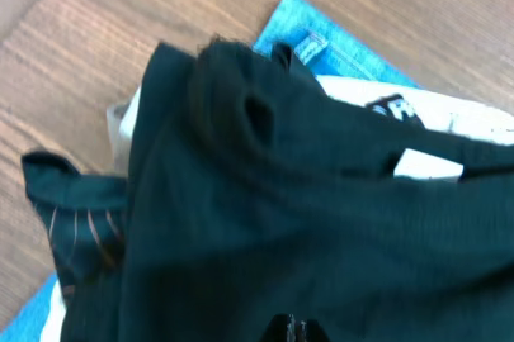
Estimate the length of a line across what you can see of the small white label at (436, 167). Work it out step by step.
True size ≈ 3.6 cm
Edge pixels: (399, 161), (462, 172)
Size in pixels = √((462 - 399)² + (172 - 161)²) = 64 px
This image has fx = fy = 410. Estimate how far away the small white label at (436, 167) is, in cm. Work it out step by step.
Depth = focal length × true size / size in pixels = 410 × 3.6 / 64 = 23.1 cm
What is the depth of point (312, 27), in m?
0.29
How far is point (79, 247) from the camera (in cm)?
19.3
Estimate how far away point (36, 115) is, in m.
0.29
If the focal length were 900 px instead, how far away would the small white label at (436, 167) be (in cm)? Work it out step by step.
Depth = focal length × true size / size in pixels = 900 × 3.6 / 64 = 50.6 cm
